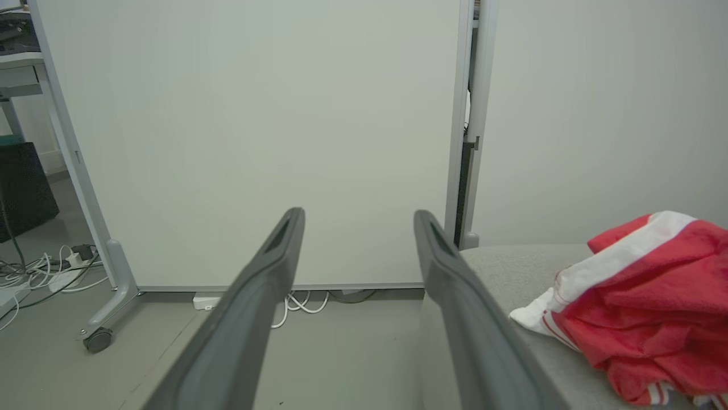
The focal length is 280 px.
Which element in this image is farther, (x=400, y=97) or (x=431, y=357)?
(x=400, y=97)

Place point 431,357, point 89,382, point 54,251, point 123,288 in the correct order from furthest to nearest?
1. point 54,251
2. point 123,288
3. point 89,382
4. point 431,357

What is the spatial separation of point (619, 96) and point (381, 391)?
0.876 m

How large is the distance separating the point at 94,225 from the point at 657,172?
1.568 metres

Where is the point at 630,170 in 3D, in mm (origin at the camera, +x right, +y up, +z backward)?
(695, 85, -688)

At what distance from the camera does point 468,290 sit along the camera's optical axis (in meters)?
0.072

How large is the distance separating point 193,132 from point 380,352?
28.80 inches

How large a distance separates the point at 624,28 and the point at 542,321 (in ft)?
2.296

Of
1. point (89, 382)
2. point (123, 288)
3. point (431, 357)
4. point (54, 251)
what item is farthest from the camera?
point (54, 251)

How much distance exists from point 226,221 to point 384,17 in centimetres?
64.9

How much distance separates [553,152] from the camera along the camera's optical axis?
68.2 cm

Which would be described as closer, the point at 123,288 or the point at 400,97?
the point at 400,97

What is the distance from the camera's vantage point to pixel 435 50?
2.000 ft

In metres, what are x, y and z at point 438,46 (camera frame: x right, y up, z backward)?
(0.170, 0.346, -0.607)

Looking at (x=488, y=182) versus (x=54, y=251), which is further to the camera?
(x=54, y=251)

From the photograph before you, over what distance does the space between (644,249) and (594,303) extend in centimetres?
6.2

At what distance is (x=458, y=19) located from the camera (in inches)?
23.06

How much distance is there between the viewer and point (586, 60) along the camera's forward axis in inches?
23.64

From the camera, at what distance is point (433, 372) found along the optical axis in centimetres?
40.3

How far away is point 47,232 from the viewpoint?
1534mm

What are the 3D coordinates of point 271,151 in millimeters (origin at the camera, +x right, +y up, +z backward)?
(-227, 130, -703)

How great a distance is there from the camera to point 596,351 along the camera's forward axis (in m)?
0.226

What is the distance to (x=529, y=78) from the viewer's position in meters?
0.622
